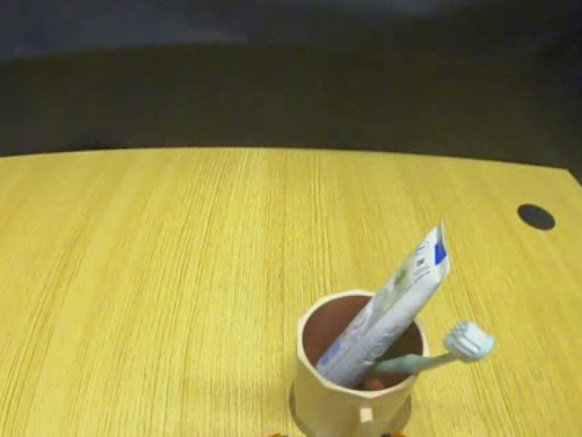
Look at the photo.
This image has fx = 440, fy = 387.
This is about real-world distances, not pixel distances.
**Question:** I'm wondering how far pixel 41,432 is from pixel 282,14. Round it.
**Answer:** Just about 39 cm.

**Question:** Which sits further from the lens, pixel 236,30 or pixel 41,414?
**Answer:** The farther one is pixel 236,30.

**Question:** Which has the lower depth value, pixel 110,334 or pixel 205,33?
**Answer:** Pixel 110,334, it seems.

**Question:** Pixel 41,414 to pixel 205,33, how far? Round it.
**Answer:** I'd say 35 cm.

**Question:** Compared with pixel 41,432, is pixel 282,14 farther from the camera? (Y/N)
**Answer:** Y

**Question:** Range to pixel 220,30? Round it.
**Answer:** Close to 34 cm.

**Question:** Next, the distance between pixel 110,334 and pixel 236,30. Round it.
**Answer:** I get 29 cm.

